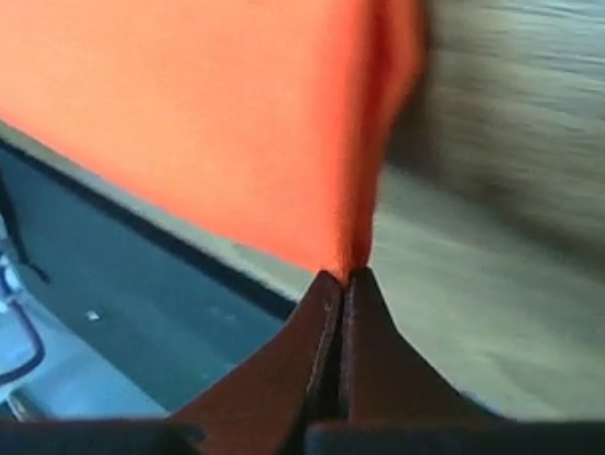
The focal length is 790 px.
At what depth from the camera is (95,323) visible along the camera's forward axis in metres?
0.445

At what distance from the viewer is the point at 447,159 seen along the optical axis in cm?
15.3

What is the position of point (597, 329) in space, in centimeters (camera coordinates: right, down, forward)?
(5.6, 1.9, 14.5)

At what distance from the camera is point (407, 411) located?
0.082 m

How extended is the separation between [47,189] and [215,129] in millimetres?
234

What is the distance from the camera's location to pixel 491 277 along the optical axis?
0.162 metres

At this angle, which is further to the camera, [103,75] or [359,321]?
[103,75]

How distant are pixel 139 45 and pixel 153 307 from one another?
18.9 centimetres

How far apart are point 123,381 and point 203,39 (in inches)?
13.38

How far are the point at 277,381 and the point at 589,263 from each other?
72 millimetres

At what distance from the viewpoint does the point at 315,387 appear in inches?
3.60

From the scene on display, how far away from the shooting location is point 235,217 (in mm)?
177

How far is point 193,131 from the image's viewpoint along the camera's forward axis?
0.177m

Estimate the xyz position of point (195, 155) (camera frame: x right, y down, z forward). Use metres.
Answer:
(-0.024, -0.016, 0.180)

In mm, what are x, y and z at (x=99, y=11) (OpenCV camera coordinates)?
(-48, -51, 187)

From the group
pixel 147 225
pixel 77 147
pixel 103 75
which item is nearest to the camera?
pixel 103 75

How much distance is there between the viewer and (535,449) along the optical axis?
3.3cm

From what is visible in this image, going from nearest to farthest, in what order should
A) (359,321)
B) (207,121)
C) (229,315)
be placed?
(359,321)
(207,121)
(229,315)

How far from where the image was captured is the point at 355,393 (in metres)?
0.087

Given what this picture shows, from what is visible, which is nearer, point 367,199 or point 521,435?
point 521,435

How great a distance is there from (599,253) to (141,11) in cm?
11.0

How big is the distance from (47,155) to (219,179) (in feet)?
0.684

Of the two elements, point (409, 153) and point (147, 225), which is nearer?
point (409, 153)
